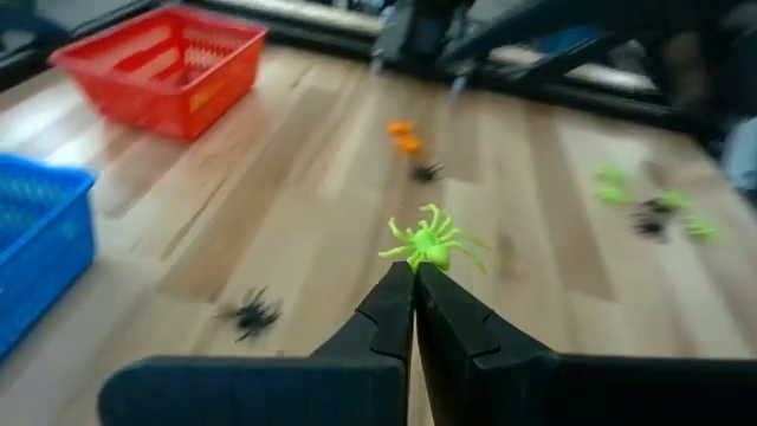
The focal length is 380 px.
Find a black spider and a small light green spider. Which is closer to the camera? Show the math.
Black spider: at (256, 315), depth ≈ 22.7 cm
Small light green spider: at (429, 243), depth ≈ 11.4 cm
Comparison: 11.4 < 22.7
Closer: small light green spider
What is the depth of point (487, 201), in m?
0.336
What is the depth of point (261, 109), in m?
0.387
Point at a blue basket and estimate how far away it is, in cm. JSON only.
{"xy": [43, 246], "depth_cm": 18.8}
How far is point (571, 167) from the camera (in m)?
0.396
